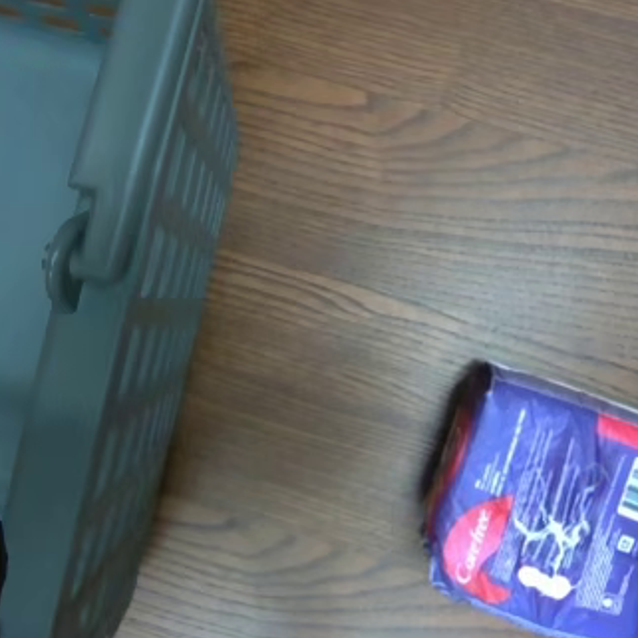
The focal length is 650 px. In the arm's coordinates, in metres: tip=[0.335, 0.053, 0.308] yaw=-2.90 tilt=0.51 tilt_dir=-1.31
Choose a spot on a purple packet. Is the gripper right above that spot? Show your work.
Purple packet: at (555, 515)
Going straight down, the gripper lands at: (335, 387)
Gap right in the image ≈ 0.120 m
Gap up in the image ≈ -0.065 m
Image right, in the arm's axes = (cos(yaw), sin(yaw)) = (cos(-2.90), sin(-2.90)) = (-0.971, -0.239)
Image up, in the arm's axes = (-sin(yaw), cos(yaw)) = (0.239, -0.971)
Move = gap right × image right + gap up × image up = 0.120 × (-0.971, -0.239) + (-0.065) × (0.239, -0.971) = (-0.132, 0.034) m
New position = tip + move = (0.335, 0.053) + (-0.132, 0.034) = (0.203, 0.087) m
Distance to move = √((-0.132)² + 0.034²) = 0.136 m
Lined up (within 0.02 m)? 0.136 ≥ 0.02, so no
